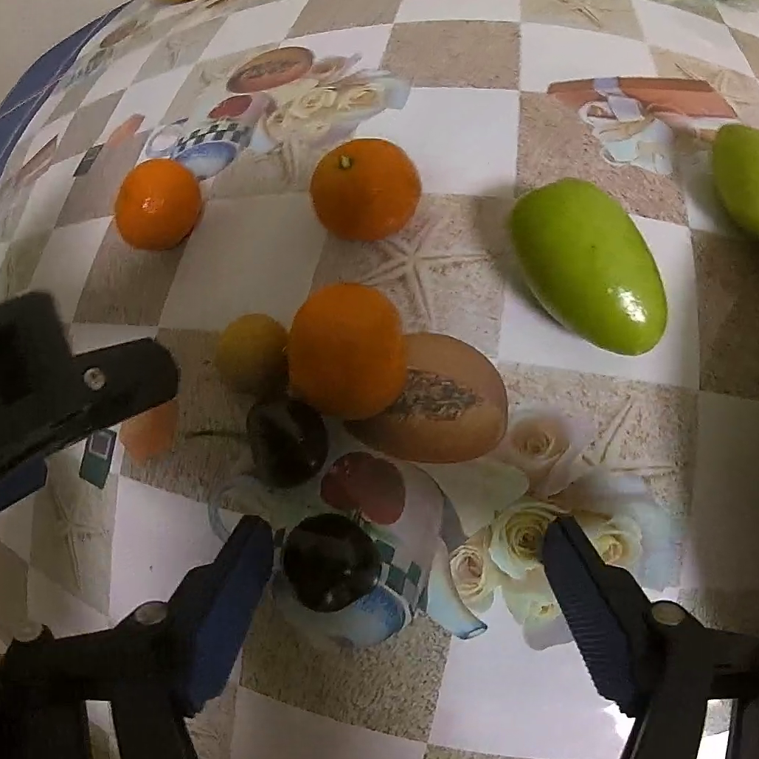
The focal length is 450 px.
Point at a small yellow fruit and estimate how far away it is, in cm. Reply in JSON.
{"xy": [252, 346], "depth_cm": 12.8}
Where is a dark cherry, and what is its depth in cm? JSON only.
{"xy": [330, 559], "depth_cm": 11.1}
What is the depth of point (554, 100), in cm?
14.9
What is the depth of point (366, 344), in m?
0.111
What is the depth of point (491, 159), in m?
0.148
